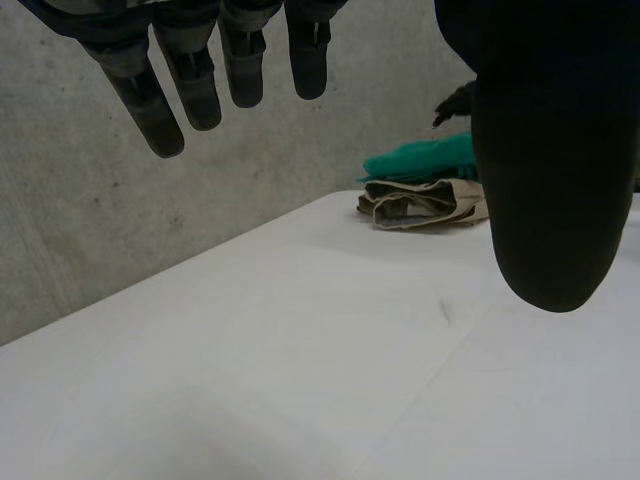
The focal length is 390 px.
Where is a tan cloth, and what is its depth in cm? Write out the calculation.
Position in the image: (452, 200)
Endpoints: (422, 184), (423, 225)
Size in the image = √((423 - 422)² + (225 - 184)²) = 41 px
Real size ≈ 6.4 cm
Depth = focal length × real size / size in the image = 390 × 6.4 / 41 = 60.9 cm
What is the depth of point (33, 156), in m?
0.552
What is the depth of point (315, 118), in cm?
93.5
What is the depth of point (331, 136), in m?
0.981
